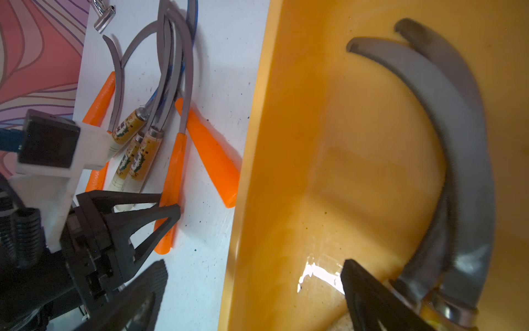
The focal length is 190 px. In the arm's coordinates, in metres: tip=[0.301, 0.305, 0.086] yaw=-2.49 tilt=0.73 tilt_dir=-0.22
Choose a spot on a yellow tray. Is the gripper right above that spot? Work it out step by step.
Yellow tray: at (342, 174)
Where the gripper would land: (298, 236)
Gap right in the picture ≈ 0.035 m
Gap up in the picture ≈ 0.049 m
Picture right, in the arm's axes = (cos(yaw), sin(yaw)) = (cos(-2.49), sin(-2.49)) = (-0.795, -0.606)
Picture up, in the arm's axes = (-sin(yaw), cos(yaw)) = (0.606, -0.795)
Move = gap right × picture right + gap up × picture up = 0.035 × (-0.795, -0.606) + 0.049 × (0.606, -0.795) = (0.002, -0.060) m
Goal = tip + move = (0.301, 0.305) + (0.002, -0.060) = (0.303, 0.245) m
Distance to move = √(0.002² + (-0.060)²) = 0.060 m
Lined up (within 0.02 m)? 0.060 ≥ 0.02, so no
